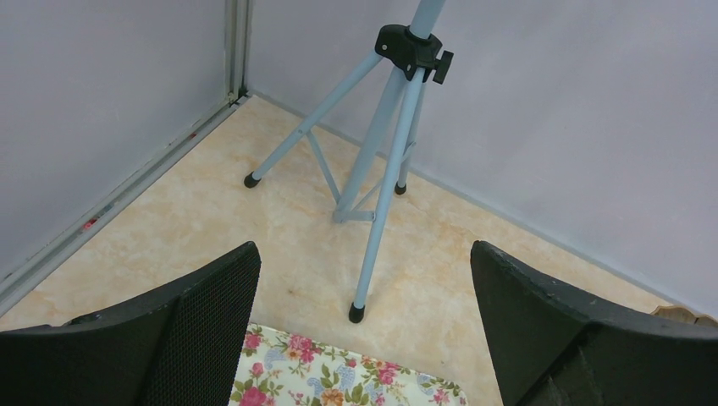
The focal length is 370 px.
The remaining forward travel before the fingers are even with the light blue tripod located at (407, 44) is 0.226 metres.
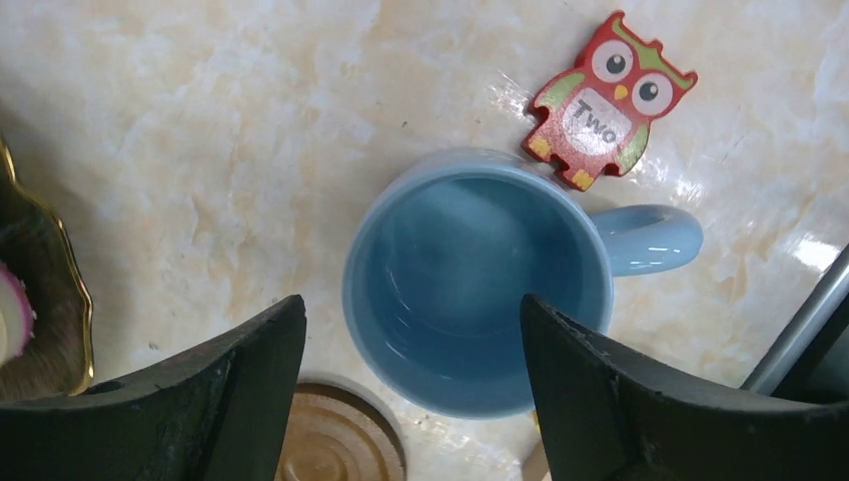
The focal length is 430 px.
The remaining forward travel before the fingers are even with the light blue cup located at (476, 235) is 0.066 metres.
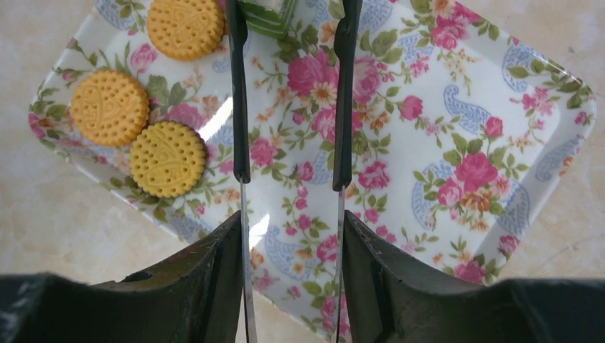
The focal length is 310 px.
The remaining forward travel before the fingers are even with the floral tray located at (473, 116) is 0.074 metres.
